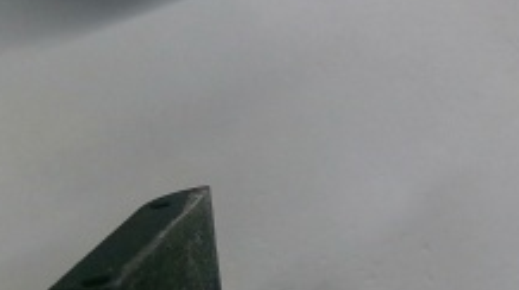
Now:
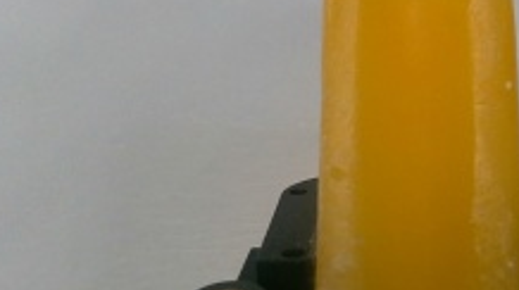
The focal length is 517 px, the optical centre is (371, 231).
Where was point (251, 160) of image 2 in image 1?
out of view
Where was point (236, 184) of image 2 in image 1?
out of view
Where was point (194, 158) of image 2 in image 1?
out of view
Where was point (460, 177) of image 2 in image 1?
out of view
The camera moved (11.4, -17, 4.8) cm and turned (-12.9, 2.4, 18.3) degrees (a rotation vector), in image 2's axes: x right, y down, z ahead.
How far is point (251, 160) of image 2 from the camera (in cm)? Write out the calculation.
Match in image 1: out of view, so can't triangulate
Depth by eye: about 14.7 cm
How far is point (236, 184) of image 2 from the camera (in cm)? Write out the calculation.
Match in image 1: out of view, so can't triangulate
Depth by eye: about 14.5 cm
